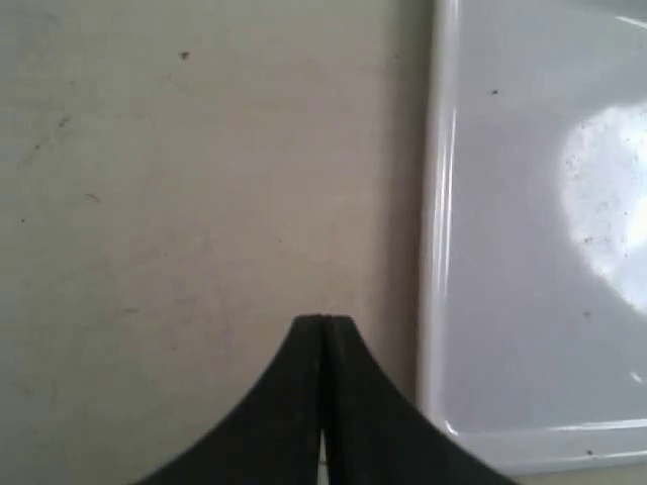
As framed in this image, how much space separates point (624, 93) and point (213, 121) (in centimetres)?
23.1

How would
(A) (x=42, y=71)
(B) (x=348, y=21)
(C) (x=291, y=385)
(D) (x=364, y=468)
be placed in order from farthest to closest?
(B) (x=348, y=21) → (A) (x=42, y=71) → (C) (x=291, y=385) → (D) (x=364, y=468)

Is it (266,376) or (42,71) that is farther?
(42,71)

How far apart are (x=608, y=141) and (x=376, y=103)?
141 millimetres

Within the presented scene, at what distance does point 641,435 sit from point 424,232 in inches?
6.85

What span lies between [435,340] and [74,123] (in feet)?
0.588

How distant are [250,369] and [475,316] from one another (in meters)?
0.112

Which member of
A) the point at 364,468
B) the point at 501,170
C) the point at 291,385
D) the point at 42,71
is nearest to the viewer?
the point at 364,468

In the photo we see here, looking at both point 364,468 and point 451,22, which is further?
point 451,22

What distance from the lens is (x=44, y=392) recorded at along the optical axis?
0.183 metres

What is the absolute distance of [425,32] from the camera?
0.799 ft

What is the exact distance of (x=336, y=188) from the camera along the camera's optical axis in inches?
8.83

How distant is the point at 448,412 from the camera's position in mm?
236

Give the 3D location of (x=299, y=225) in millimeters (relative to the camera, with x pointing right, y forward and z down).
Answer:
(-10, 218, 2)

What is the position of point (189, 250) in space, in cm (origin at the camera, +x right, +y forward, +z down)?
(-5.4, 20.2, 1.2)

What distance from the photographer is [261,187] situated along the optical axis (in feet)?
0.699

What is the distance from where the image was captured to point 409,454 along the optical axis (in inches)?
2.55

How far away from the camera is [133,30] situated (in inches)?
7.87

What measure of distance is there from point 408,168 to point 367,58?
5.5cm

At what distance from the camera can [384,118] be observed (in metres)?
0.234

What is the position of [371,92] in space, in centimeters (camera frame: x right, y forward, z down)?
(2.3, 23.3, -6.0)

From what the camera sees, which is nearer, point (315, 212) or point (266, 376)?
point (266, 376)

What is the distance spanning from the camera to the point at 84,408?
0.613 feet
